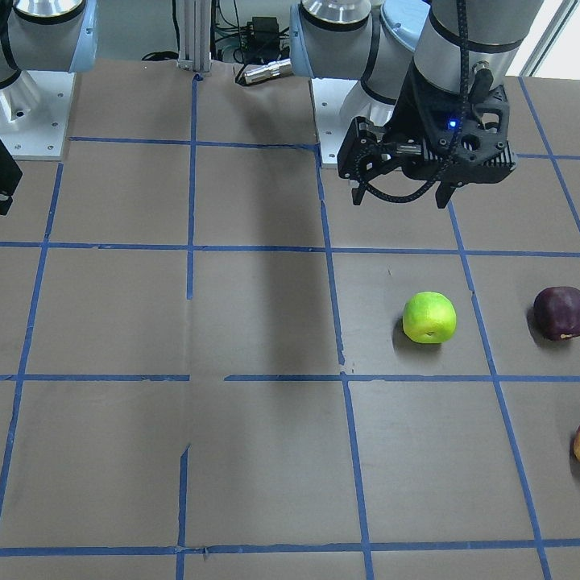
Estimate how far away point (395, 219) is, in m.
1.03
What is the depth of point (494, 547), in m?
0.75
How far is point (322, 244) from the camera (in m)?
0.98
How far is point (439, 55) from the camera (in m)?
0.43
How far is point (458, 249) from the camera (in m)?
0.99
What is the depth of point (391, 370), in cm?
87.3
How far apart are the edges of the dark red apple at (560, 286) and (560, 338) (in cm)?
8.3
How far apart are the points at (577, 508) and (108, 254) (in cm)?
80.2
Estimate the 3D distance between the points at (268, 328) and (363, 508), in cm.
29.9
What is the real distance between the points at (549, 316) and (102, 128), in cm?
86.2
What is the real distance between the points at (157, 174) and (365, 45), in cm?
42.3
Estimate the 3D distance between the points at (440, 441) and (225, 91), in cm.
78.8
